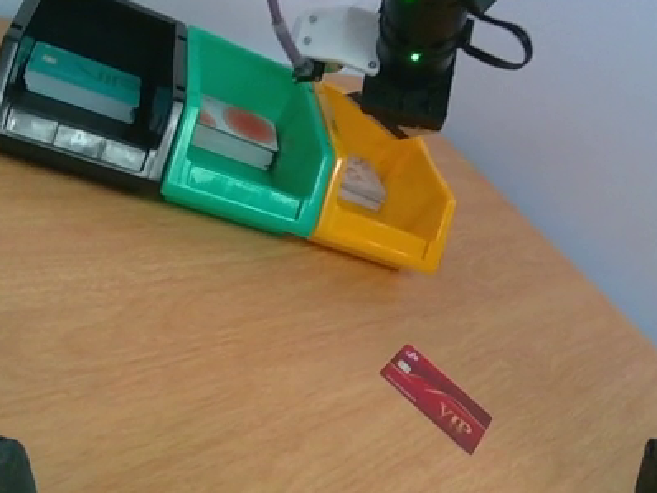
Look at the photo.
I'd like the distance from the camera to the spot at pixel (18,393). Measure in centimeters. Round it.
Estimated at 32 centimeters.
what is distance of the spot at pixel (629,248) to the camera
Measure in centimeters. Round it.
Roughly 77 centimeters from the viewpoint.
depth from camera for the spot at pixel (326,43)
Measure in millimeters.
481 millimeters or so.
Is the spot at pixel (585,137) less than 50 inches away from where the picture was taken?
yes
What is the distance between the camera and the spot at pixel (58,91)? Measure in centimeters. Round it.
51 centimeters, roughly.
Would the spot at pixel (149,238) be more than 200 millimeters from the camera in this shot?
yes
